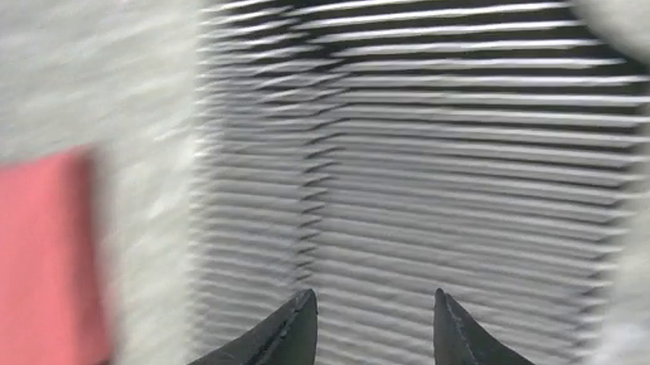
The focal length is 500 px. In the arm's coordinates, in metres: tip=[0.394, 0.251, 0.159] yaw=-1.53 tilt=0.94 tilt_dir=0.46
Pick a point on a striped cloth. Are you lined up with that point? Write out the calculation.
Striped cloth: at (421, 125)
Spot straight below the gripper: (509, 266)
Error right in the picture ≈ -0.052 m
Error up in the picture ≈ 0.080 m
Picture right, in the arm's axes = (cos(yaw), sin(yaw)) = (cos(-1.53), sin(-1.53)) = (0.041, -0.999)
Picture up, in the arm's axes = (-sin(yaw), cos(yaw)) = (0.999, 0.041)
Move = error right × picture right + error up × picture up = -0.052 × (0.041, -0.999) + 0.080 × (0.999, 0.041) = (0.078, 0.055) m
Target = tip + move = (0.394, 0.251) + (0.078, 0.055) = (0.472, 0.306) m
Length of the move = √(0.078² + 0.055²) = 0.095 m
Lined up (within 0.02 m)? 0.095 ≥ 0.02, so no
